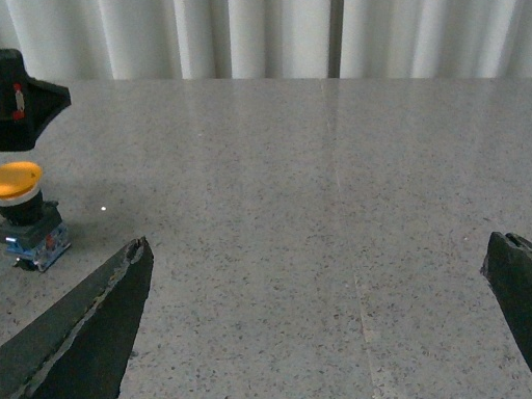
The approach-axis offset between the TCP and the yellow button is 164 mm.
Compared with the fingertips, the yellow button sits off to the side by 193 mm to the left.
